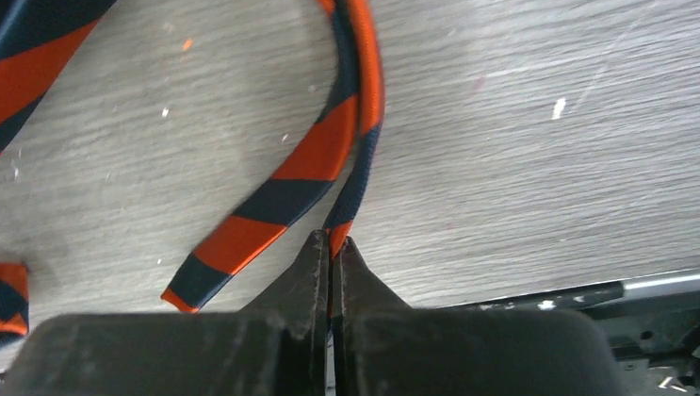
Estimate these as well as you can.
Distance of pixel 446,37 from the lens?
From where the picture was taken, pixel 446,37 is about 15.1 centimetres away.
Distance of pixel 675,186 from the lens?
From where the picture was taken, pixel 675,186 is about 18.0 centimetres away.
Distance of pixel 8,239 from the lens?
From where the picture was taken, pixel 8,239 is about 19.3 centimetres away.
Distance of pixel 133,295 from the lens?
From where the picture was taken, pixel 133,295 is about 21.0 centimetres away.
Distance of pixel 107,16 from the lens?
From where the picture was taken, pixel 107,16 is about 14.6 centimetres away.
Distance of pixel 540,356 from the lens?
From where the picture was taken, pixel 540,356 is about 3.2 centimetres away.
